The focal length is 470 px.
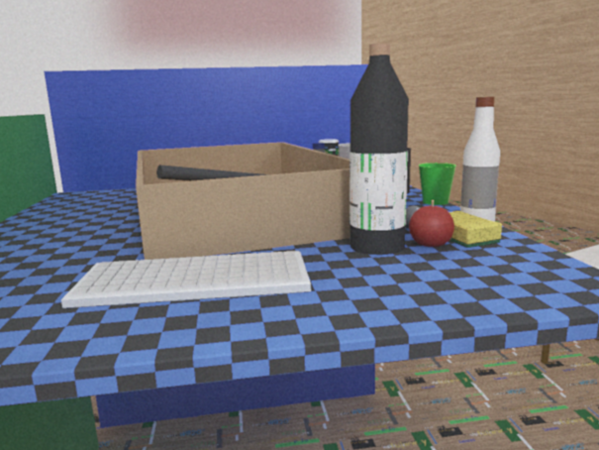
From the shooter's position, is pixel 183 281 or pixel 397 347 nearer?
pixel 397 347

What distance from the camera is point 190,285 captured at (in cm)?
58.4

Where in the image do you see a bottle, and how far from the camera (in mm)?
(378, 158), 687 mm

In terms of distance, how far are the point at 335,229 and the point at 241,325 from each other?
337 millimetres

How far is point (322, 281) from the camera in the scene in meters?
0.62

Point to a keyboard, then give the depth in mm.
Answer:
(189, 280), 601 mm

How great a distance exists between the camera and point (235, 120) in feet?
4.87

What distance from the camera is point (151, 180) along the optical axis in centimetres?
125.9

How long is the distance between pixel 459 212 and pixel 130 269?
56.1 cm

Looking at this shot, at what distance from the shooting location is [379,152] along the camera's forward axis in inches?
26.96

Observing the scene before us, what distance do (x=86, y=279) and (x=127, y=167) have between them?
3.049 ft

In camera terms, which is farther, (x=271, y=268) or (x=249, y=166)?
(x=249, y=166)

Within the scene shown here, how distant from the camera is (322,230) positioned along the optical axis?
0.80 meters

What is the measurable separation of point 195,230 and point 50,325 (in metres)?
0.26

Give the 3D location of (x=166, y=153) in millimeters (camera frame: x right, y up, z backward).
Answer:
(-355, 192, -1254)

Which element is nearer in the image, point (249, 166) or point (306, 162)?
point (306, 162)

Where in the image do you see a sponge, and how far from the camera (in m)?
(474, 230), 0.741 m

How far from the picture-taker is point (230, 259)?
68.0 cm

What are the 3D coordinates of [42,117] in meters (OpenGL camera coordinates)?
(-0.705, 0.294, -1.281)

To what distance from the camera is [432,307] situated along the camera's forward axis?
539 mm
